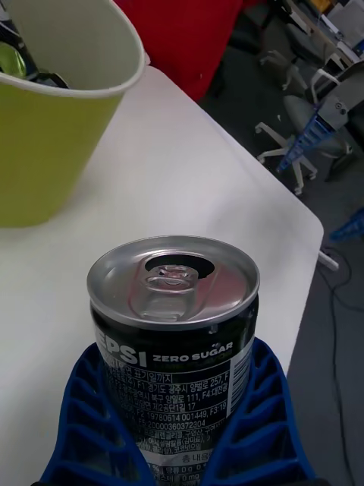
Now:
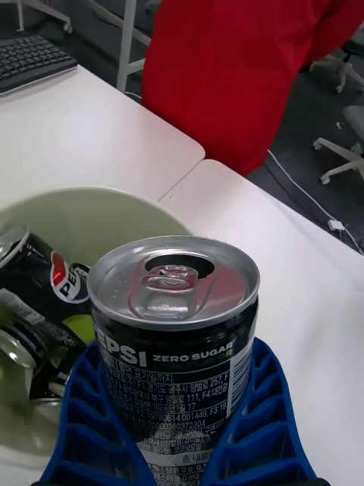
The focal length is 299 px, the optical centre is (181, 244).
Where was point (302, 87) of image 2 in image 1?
[252, 76]
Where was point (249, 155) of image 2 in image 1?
[191, 76]
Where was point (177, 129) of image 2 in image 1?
hidden
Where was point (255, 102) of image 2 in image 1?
[203, 16]
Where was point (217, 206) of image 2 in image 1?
[155, 101]
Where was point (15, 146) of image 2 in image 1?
out of view
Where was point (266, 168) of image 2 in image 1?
hidden
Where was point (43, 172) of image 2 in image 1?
out of view
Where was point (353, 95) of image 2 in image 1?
[294, 95]
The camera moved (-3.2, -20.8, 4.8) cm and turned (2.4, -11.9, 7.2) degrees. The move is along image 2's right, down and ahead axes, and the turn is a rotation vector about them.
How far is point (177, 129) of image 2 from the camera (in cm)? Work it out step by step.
Same point in image 1: hidden, so can't triangulate
Depth by eye ≈ 73.6 cm
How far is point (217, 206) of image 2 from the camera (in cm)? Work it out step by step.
Same point in image 1: (155, 101)
Lens distortion: small
Without the rotation = (155, 101) rotated by (-2.4, 11.9, -7.2) degrees = (200, 117)
Parallax in y = 117 − 206 = -89 px
Pixels from centre = 117 − 244 = -127 px
Depth = (focal length × move down − pixels from centre × move ahead) / parallax = (299 × (-20.8) − (-127) × 4.8) / (-89) = (-6219.2 − (-609.6)) / (-89) = -5609.6 / (-89) = 63.0 cm
